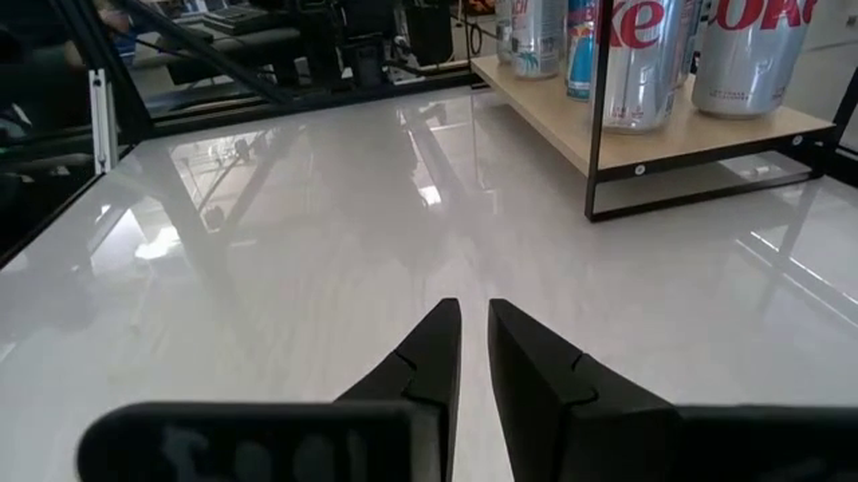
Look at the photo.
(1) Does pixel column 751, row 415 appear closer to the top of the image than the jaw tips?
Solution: No.
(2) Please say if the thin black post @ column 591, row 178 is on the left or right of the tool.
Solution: Right.
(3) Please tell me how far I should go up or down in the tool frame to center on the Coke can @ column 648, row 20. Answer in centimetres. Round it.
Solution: Up by 10 centimetres.
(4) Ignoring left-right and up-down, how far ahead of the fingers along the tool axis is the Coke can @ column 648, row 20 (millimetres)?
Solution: ~251 millimetres.
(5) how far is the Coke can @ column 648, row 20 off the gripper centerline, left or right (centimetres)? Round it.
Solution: Right by 14 centimetres.
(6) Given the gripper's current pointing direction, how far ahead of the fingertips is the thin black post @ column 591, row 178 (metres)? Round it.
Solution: ~0.23 metres.
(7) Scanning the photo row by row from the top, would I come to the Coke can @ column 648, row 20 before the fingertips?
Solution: Yes.
